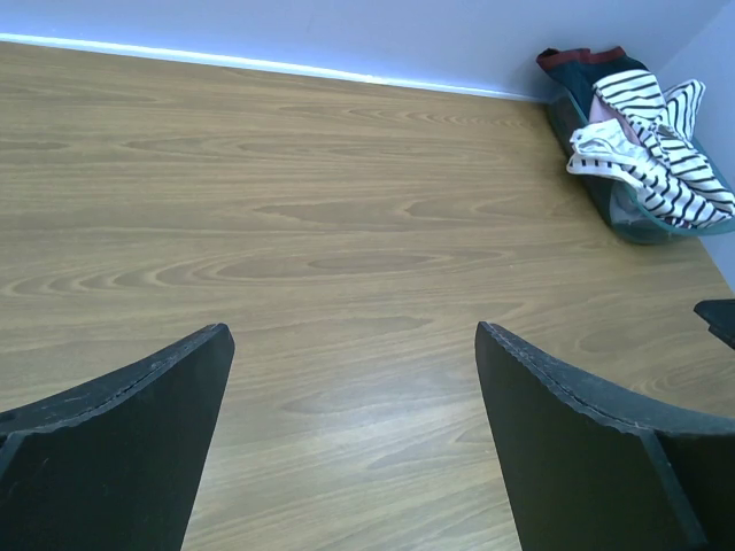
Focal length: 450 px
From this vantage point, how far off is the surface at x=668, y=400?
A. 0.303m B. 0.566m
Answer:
B. 0.566m
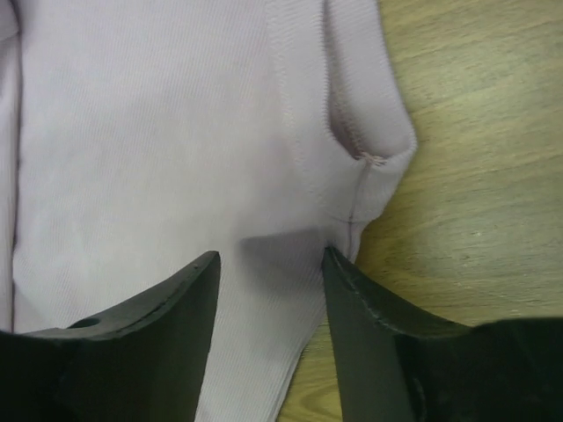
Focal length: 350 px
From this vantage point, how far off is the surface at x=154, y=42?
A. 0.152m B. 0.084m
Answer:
A. 0.152m
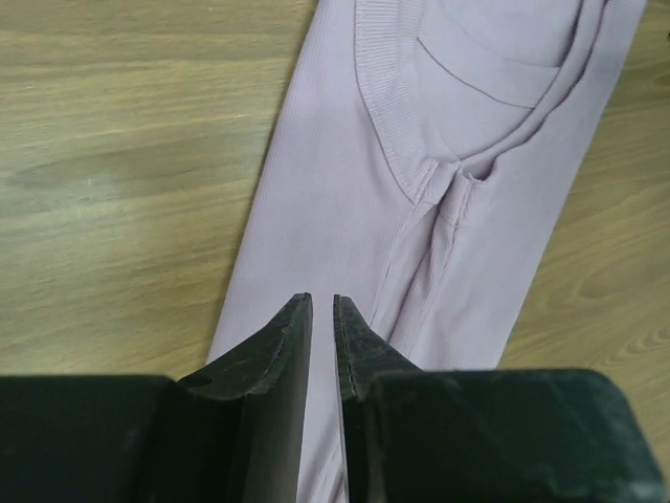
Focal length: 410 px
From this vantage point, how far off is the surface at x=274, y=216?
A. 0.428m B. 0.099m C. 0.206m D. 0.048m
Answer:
C. 0.206m
